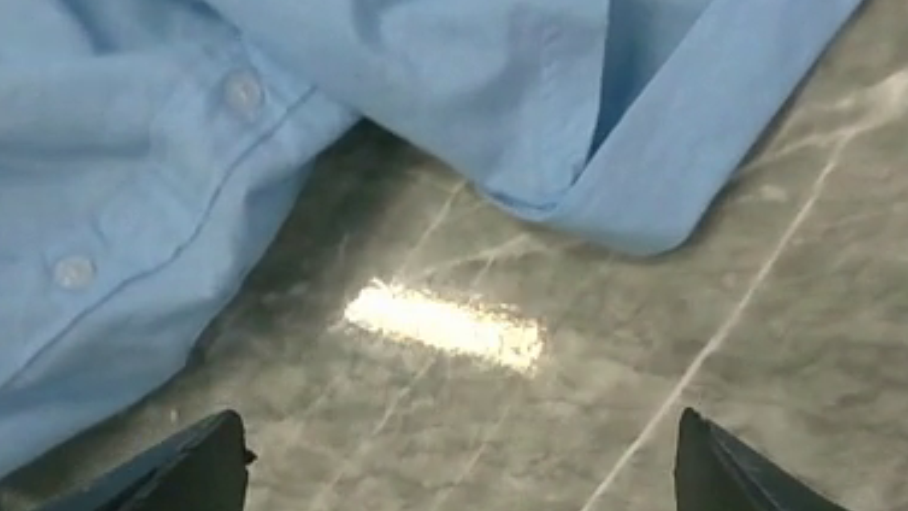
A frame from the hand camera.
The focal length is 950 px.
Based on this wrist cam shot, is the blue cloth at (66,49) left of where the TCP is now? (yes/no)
yes
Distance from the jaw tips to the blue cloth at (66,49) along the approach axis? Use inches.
7.0 inches
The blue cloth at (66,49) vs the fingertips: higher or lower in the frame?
higher
